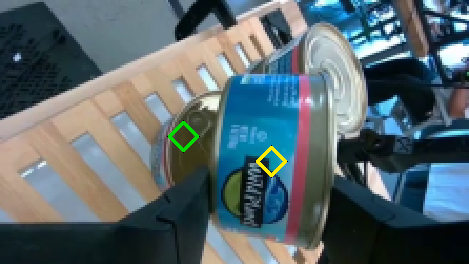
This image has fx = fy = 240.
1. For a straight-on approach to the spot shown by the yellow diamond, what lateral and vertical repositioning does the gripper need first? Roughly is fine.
Right by 2 millimetres / up by 18 millimetres.
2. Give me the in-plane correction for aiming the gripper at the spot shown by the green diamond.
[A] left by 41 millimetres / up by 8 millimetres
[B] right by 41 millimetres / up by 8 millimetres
A
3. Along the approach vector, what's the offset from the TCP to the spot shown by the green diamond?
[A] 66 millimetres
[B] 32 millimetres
B
